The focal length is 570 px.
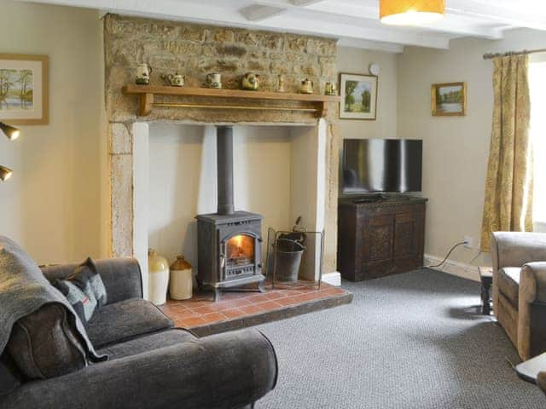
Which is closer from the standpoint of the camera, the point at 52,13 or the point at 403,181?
the point at 52,13

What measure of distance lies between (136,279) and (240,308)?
1.15 m

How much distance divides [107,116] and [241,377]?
2509 millimetres

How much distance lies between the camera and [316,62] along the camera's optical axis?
489 cm

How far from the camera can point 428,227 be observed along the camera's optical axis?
593cm

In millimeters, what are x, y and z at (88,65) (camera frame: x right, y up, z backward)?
(-1348, 1018, -4172)

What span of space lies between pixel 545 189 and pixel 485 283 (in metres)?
1.31

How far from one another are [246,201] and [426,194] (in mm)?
2009

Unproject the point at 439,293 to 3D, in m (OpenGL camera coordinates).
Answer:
(1.47, -0.79, -5.04)

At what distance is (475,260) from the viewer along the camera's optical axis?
549 cm

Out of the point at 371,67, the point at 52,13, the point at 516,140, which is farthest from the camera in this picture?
the point at 371,67

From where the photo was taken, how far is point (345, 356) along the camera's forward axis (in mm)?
3641

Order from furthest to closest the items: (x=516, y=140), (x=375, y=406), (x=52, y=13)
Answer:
(x=516, y=140)
(x=52, y=13)
(x=375, y=406)

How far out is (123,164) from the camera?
406 cm

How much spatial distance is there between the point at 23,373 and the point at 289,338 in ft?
7.50

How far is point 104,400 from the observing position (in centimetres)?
189

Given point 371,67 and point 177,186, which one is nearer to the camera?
point 177,186

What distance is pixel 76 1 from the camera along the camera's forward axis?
139 inches

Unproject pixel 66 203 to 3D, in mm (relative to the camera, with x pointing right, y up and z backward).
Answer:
(-1518, 9, -4195)

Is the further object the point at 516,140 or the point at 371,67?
the point at 371,67

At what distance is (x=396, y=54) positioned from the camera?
607 centimetres

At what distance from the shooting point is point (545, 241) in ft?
13.5

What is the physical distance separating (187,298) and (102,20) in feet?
7.08
